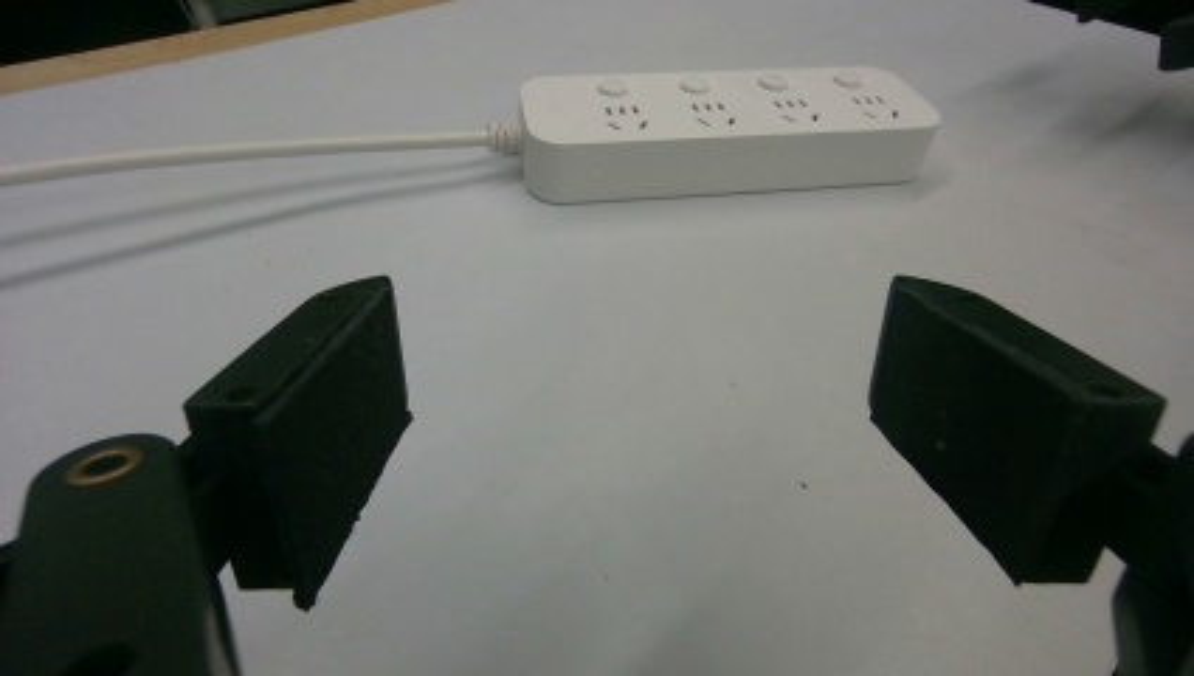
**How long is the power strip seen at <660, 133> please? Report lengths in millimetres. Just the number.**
196

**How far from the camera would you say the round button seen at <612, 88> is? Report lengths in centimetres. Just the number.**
30.1

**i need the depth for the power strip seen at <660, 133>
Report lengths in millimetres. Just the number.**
274

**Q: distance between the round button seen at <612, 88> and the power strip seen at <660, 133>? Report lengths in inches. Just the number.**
1.8

